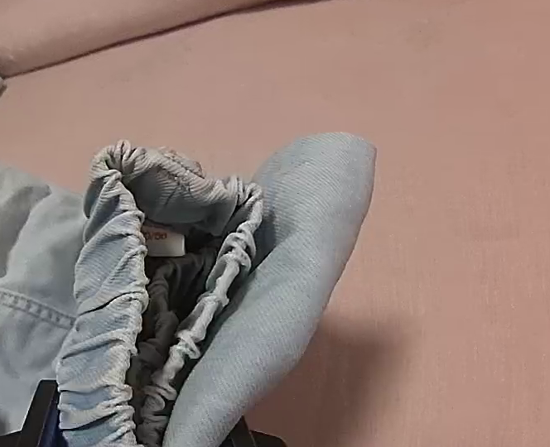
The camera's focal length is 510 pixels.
How far into the scene is the surface at x=267, y=258, counting from the camera?
A. 34.0 centimeters B. 11.2 centimeters C. 19.5 centimeters
-> B
whats closer to the camera the surface at x=203, y=73 or the surface at x=149, y=276
A. the surface at x=203, y=73 B. the surface at x=149, y=276
-> B
What distance separates the surface at x=472, y=407 from the surface at x=267, y=258?
A. 11.3 centimeters B. 22.5 centimeters
-> A
How far does the surface at x=423, y=161 lie from the point of view of this shot?
A. 27.0 centimeters B. 39.0 centimeters
-> A
